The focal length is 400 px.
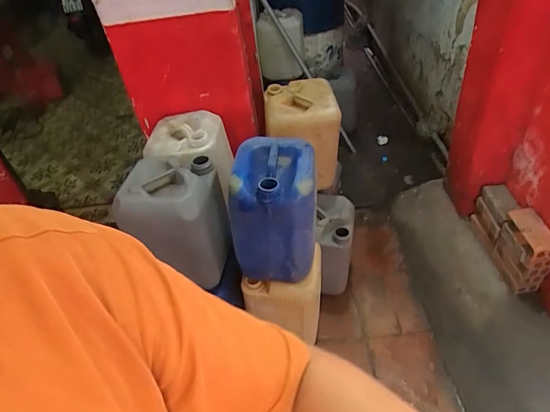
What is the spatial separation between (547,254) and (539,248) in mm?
49

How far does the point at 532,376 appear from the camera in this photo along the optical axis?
1.417 metres

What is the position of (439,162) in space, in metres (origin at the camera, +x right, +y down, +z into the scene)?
(0.966, -0.254, 2.327)

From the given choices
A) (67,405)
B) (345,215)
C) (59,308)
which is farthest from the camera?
(345,215)

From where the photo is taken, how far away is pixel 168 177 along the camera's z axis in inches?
48.89

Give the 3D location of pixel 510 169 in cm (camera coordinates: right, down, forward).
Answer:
(94.6, -14.7, 159.5)

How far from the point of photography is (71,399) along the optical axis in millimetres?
183

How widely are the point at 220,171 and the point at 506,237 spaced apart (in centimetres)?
109.5

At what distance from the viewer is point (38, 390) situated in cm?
17.5

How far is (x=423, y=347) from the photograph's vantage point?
1457 mm

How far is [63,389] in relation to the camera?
0.183 meters

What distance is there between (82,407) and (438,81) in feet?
8.131

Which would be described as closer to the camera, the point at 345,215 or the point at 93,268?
the point at 93,268

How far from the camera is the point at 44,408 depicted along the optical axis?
0.567 ft

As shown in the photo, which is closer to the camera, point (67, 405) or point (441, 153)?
point (67, 405)

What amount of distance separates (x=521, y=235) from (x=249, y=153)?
1.015 m

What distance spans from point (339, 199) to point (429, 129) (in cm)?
110.6

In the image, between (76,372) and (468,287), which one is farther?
(468,287)

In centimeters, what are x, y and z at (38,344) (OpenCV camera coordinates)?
(-11.0, 6.4, 18.5)

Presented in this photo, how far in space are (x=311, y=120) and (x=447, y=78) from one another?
1108 millimetres

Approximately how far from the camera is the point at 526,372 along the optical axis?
1.432 m

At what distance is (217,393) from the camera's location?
10.54 inches

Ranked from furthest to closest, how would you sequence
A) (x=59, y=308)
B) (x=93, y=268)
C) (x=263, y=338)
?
(x=263, y=338) → (x=93, y=268) → (x=59, y=308)
